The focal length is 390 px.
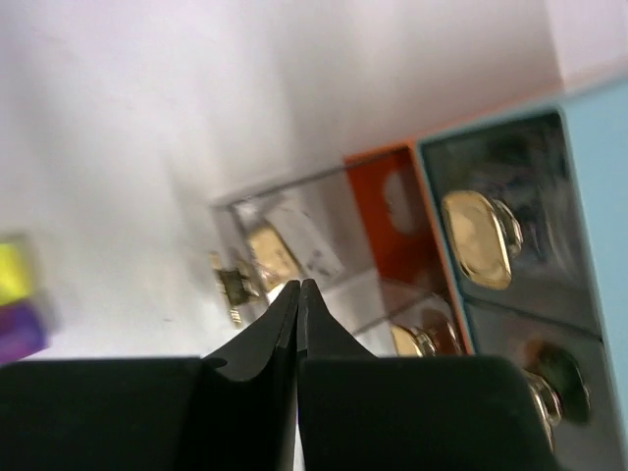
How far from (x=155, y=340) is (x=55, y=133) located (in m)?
0.116

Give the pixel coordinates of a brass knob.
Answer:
[240, 285]

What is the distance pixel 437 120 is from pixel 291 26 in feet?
0.388

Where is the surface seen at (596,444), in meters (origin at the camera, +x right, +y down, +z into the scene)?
(0.109, 0.081, 0.150)

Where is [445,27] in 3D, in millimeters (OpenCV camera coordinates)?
(92, -149, 273)

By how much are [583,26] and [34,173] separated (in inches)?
16.52

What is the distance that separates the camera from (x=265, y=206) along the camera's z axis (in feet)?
0.754

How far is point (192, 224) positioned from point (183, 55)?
0.091 metres

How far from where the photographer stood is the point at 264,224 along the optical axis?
0.230 m

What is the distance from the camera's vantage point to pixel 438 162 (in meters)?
0.166

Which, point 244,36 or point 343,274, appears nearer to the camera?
point 244,36

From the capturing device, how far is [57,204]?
0.188m

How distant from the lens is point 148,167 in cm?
20.3

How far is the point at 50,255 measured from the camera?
18.8cm

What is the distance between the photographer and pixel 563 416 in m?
0.158

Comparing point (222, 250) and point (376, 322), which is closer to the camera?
point (222, 250)

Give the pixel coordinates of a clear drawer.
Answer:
(285,245)

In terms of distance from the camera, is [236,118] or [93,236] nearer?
[93,236]

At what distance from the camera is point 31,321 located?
17.8cm
